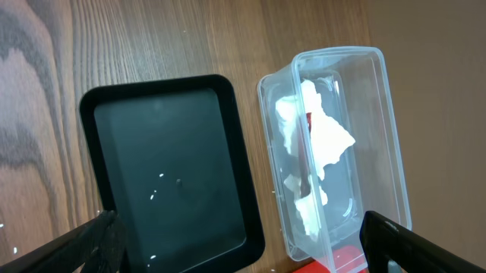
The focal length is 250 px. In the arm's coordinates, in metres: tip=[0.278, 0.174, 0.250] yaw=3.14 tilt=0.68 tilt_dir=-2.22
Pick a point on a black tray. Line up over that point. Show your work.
Black tray: pixel (162, 127)
Where the gripper would land: (154, 173)
Gap right in the image ≈ 0.009 m
Gap up in the image ≈ 0.063 m
Image right, in the arm's axes = (cos(yaw), sin(yaw)) = (cos(3.14), sin(3.14)) = (-1.000, 0.002)
Image up, in the arm's axes = (-sin(yaw), cos(yaw)) = (-0.002, -1.000)
Move = gap right × image right + gap up × image up = 0.009 × (-1.000, 0.002) + 0.063 × (-0.002, -1.000) = (-0.009, -0.063) m
Target = tip + move = (0.278, 0.174) + (-0.009, -0.063) = (0.269, 0.111) m
Length of the move = √((-0.009)² + (-0.063)²) = 0.064 m
Lined up already (within 0.02 m)? 0.064 ≥ 0.02, so no
